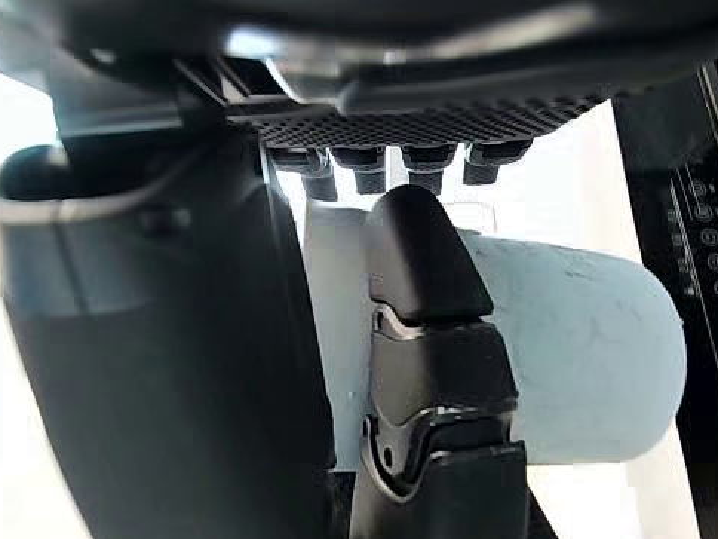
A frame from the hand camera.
Which is farther away in this picture, pixel (712, 306) or pixel (356, 241)?
pixel (712, 306)
The cup near (574, 346) or pixel (696, 535): which one is farther away from the camera?
pixel (696, 535)
What distance is pixel (456, 260) from the camera at? (Unit: inches)
3.1
Tell me the distance from the viewpoint to pixel (680, 67). (Unit: inches)
2.0
Pixel (245, 422) — depth? (Unit: inches)
2.2
